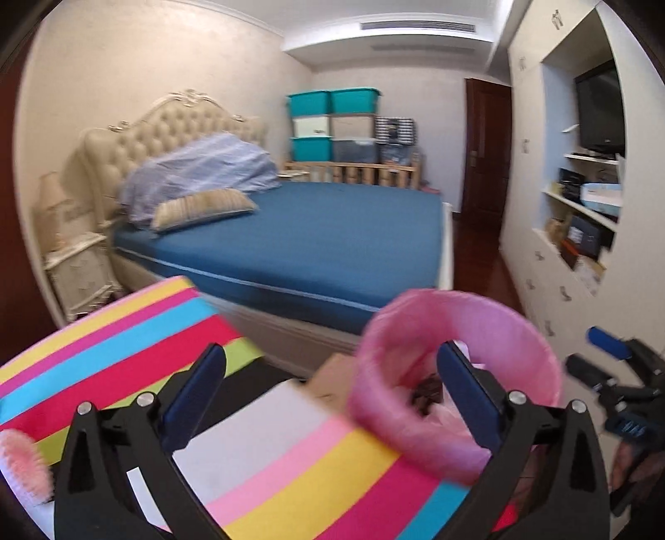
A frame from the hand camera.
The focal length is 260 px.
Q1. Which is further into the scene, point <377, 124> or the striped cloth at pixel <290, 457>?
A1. Point <377, 124>.

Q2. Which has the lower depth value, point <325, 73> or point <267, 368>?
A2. Point <267, 368>.

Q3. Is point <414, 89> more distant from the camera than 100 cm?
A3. Yes.

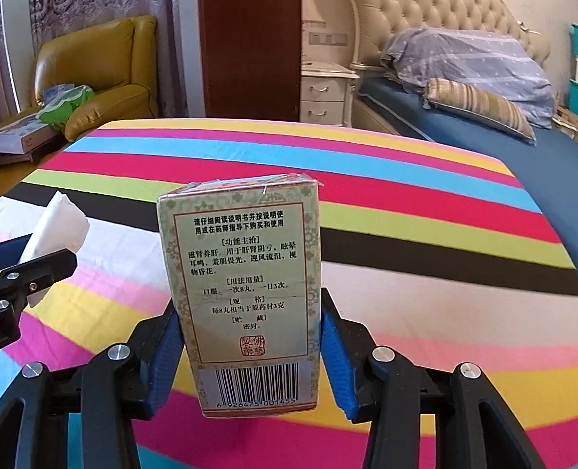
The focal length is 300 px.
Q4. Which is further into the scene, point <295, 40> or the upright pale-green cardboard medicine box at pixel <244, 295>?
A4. Point <295, 40>.

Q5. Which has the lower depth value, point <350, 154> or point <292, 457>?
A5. Point <292, 457>.

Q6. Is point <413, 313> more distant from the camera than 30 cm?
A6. No.

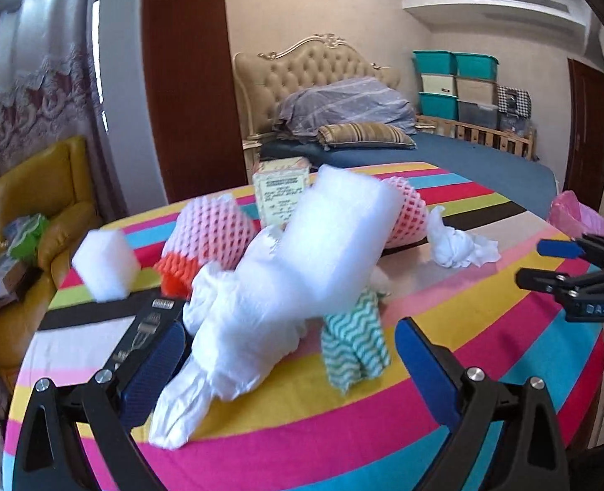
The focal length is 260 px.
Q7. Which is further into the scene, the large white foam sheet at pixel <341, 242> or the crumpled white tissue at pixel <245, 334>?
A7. The crumpled white tissue.

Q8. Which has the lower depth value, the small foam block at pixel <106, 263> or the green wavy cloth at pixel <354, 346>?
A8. The green wavy cloth.

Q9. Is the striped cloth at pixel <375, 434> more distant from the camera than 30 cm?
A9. No.

